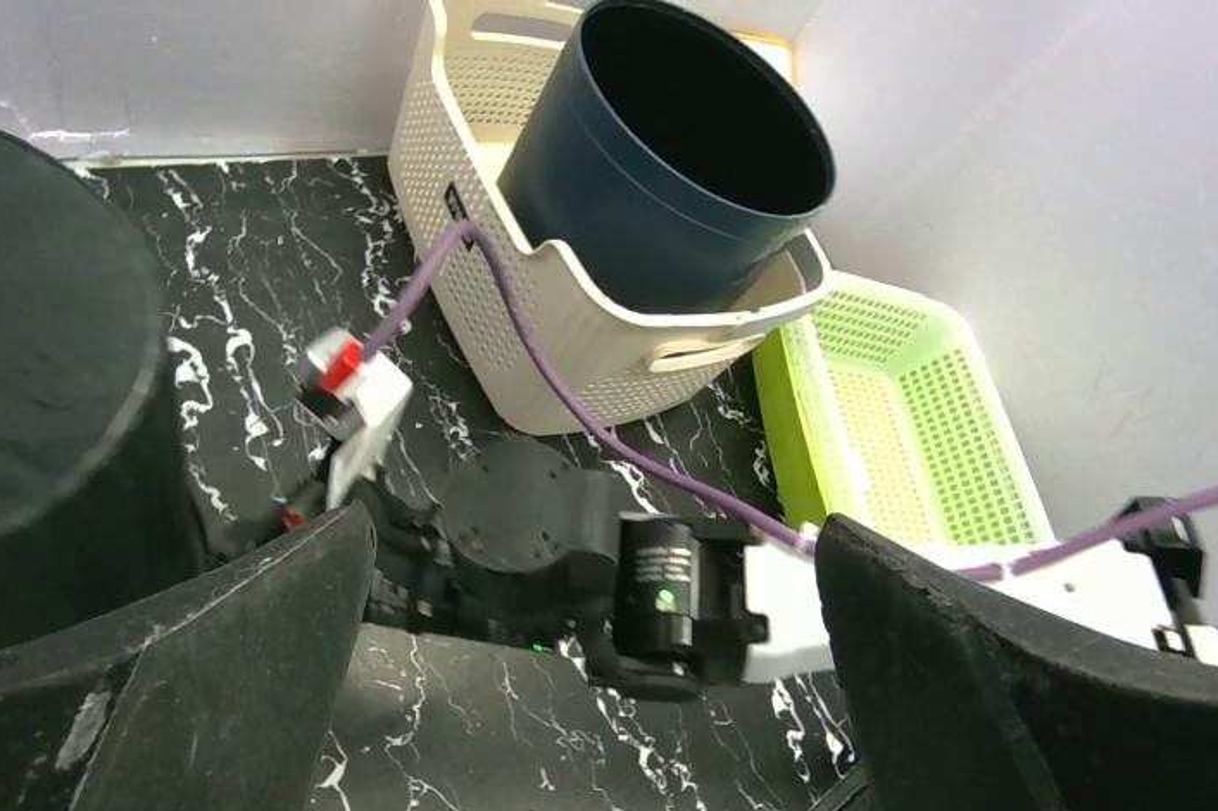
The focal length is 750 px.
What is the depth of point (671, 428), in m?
0.73
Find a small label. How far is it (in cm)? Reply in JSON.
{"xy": [452, 194], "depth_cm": 59.2}
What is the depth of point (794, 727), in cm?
62.4
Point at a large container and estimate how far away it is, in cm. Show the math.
Pixel: (620, 188)
Endpoints: (547, 79), (782, 246)
Span in pixels = sqrt((782 - 547)^2 + (246 - 79)^2) = 288 px
Actual span: about 19.8 cm
Depth = focal length * actual span / span in pixels = 750 * 19.8 / 288 = 51.6 cm
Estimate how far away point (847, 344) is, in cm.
85.1
